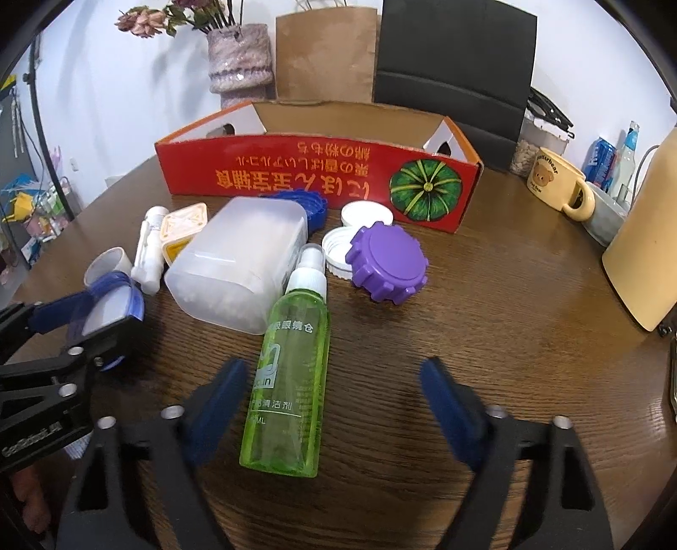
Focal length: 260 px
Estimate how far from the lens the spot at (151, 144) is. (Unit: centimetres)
60
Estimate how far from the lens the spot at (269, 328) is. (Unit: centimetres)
12
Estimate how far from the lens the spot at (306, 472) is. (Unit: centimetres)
8
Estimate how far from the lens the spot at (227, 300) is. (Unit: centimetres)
13
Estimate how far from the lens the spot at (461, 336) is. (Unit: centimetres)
14
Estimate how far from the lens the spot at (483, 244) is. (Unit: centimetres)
21
